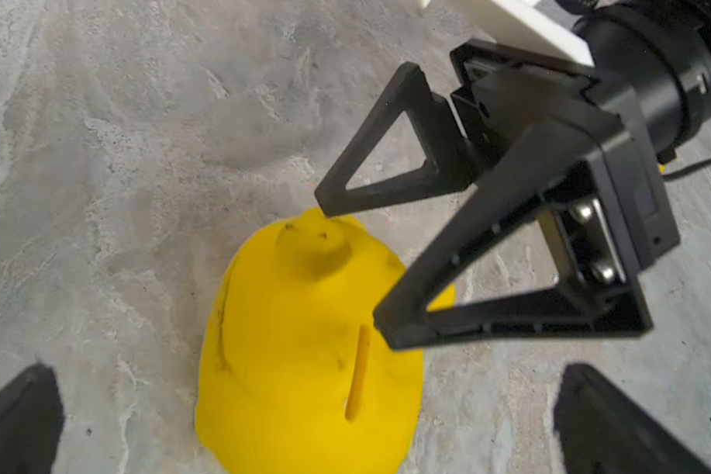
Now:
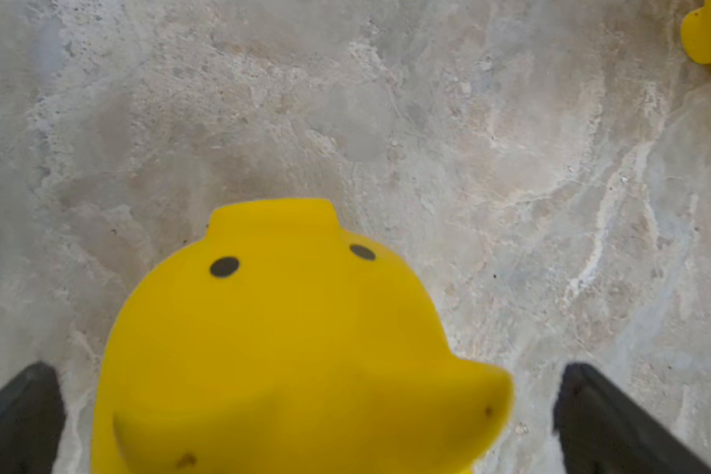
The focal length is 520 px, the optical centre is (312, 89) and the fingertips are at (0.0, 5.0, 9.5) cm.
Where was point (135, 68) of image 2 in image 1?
[153, 178]
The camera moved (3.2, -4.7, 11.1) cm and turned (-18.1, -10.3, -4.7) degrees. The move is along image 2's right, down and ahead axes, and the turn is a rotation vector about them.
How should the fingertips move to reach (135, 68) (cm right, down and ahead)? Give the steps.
In image 1: (153, 178)
Lens distortion: small
Corrected for the turn = (153, 178) rotated by (18.1, 10.3, 4.7) degrees = (252, 3)
Disparity in x = 252 - 135 = 117 px
Pixels from centre = 252 - 312 = -60 px
Depth = (focal length * move right - pixels from centre * move ahead) / disparity = (520 * 3.2 - (-60) * 11.1) / 117 = (1664 - (-666)) / 117 = 2330 / 117 = 19.9 cm
Right of the camera = (x - centre x) * depth / focal length = (135 - 312) * 19.9 / 520 = -6.8 cm
Down from the camera = (y - centre y) * depth / focal length = (68 - 89) * 19.9 / 520 = -0.8 cm
Offset = (right, down, depth) - fingertips = (-6.8, -0.8, 19.9) - (0.0, 5.0, 9.5) = (-6.8, -5.8, 10.4) cm
Between the fingers? no
